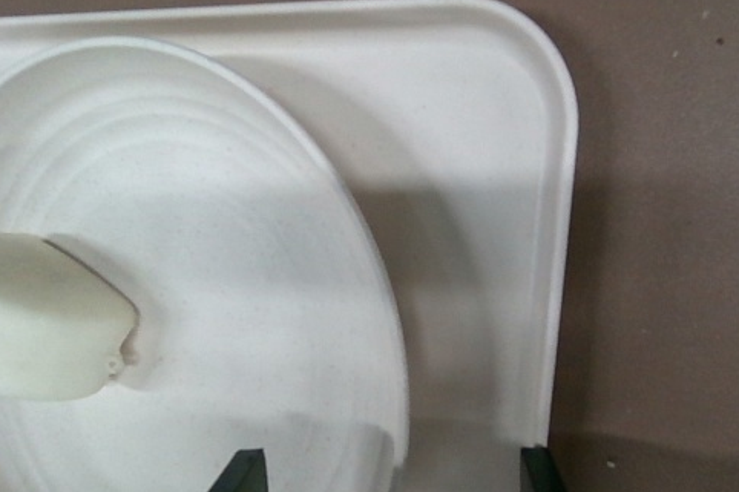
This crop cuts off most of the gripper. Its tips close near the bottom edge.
How far forward of the tool tip is the bun, along the tool axis, in meters?

0.018 m

How far do you have to raise or lower the gripper, in its own frame, to point straight at the bun?
(a) down by 0.040 m (b) up by 0.040 m

b

Please report the left/right offset of the bun from the gripper.
(a) left by 0.109 m (b) right by 0.109 m

a

